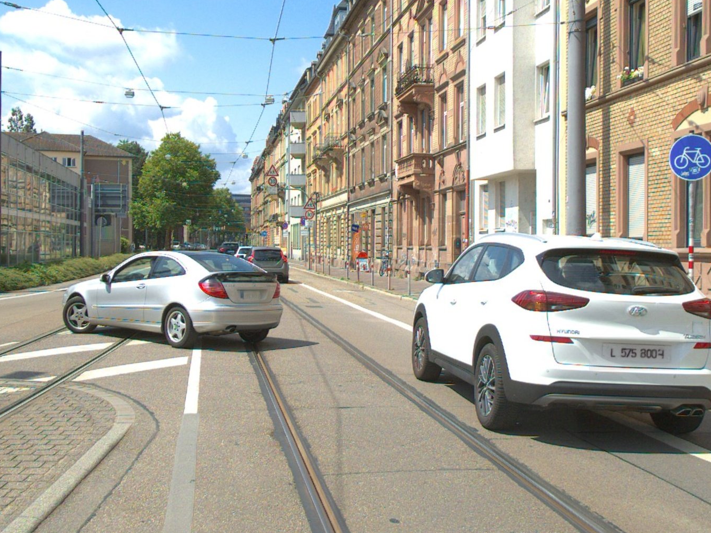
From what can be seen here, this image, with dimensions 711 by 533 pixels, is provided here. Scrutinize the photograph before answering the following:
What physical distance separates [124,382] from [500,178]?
1859cm

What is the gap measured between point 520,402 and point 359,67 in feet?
148

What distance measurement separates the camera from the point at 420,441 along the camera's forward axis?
6.73 meters

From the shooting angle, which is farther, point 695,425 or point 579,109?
point 579,109

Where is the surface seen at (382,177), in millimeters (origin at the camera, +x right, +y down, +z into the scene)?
(1398, -4356, 43590)

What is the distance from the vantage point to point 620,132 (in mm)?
18622

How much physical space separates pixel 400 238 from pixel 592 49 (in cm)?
2047

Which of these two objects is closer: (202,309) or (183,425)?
(183,425)

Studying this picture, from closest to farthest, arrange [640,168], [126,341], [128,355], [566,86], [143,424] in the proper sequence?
[143,424]
[128,355]
[126,341]
[640,168]
[566,86]

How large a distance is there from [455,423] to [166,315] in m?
6.36

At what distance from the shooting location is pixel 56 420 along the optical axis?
724cm

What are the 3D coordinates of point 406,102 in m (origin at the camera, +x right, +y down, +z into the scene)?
(2.16, -6.70, 36.38)

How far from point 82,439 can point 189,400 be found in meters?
1.90

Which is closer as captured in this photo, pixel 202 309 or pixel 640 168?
pixel 202 309

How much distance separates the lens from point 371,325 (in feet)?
54.6

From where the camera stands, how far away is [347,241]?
54.3 metres

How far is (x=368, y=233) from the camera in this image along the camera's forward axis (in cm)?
4718

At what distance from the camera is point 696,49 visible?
640 inches

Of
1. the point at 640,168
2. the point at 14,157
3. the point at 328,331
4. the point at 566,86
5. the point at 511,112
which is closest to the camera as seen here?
the point at 328,331

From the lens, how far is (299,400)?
337 inches

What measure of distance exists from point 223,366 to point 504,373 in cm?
477

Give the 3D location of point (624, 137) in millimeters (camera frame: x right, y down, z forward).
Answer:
(5731, -2633, 18271)

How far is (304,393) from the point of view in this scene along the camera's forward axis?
8.89 meters
